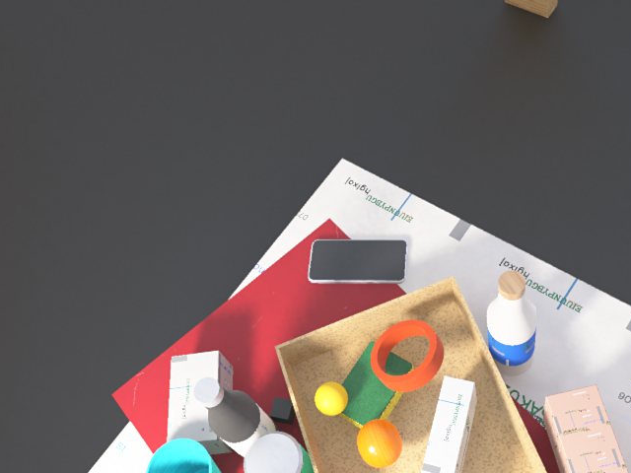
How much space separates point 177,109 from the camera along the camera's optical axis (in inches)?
92.64

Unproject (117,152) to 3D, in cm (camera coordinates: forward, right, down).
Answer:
(232.1, -57.1, -24.4)

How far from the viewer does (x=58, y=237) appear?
7.264 feet

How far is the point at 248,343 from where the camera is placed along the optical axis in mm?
1165

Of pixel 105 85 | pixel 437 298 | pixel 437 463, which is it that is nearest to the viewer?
pixel 437 463

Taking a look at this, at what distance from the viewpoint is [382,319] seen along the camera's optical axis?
1.098m

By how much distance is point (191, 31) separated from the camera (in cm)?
250.3

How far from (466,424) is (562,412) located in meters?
0.118

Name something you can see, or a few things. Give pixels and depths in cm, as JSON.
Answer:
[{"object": "bottle", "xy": [233, 414], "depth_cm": 93.3}, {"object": "cube", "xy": [282, 411], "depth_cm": 107.5}, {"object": "phone", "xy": [358, 261], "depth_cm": 118.3}]

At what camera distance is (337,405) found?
101.1cm

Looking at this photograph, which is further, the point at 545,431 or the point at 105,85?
the point at 105,85

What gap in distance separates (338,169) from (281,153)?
0.930 metres

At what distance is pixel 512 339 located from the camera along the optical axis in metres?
0.943

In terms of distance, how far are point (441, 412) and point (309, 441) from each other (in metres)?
0.172

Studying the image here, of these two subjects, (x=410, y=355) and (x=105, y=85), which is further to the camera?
(x=105, y=85)

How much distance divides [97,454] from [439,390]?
1100mm

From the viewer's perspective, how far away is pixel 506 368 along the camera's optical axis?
103.5cm

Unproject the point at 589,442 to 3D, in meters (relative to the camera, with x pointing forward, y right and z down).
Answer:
(0.901, 0.316, 0.239)
